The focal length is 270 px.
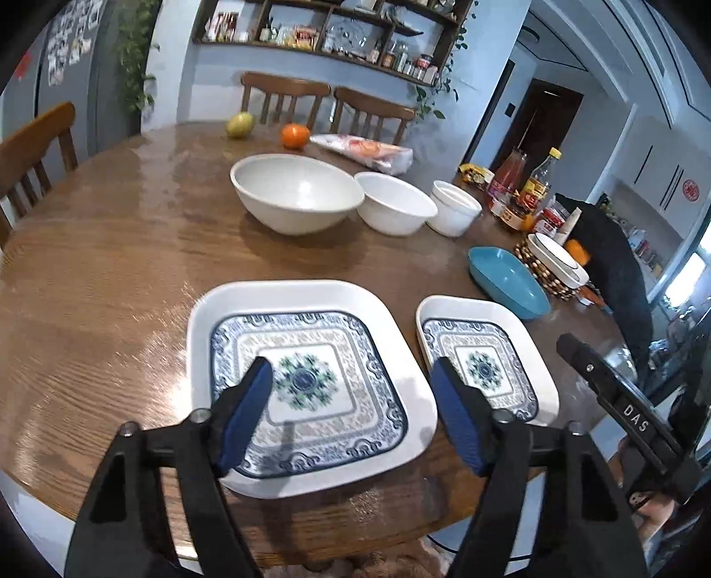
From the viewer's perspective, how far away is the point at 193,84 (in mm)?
934

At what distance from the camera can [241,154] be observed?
0.41 meters

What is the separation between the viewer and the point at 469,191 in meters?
0.67

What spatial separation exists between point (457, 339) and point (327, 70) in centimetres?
144.5

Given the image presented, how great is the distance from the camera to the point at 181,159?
13.55 inches

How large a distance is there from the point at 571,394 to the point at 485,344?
14.7cm

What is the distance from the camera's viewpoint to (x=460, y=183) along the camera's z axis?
0.70 metres

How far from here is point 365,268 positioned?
274 millimetres

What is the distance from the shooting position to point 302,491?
10.8 centimetres

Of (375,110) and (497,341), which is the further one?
(375,110)

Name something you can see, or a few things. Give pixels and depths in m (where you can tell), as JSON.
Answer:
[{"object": "patterned plate", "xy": [307, 383], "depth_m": 0.167}, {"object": "desk", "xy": [111, 276]}]

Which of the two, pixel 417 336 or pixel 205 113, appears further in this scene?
pixel 205 113

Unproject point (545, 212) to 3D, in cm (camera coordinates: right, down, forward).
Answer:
(44.8, -18.6, 51.8)

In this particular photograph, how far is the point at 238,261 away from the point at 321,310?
89 millimetres

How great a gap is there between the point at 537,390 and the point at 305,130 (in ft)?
1.86

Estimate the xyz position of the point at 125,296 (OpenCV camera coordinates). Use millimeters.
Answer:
(-183, 5, 158)

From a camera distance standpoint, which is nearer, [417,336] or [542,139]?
[417,336]

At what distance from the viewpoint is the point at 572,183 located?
187.7 cm
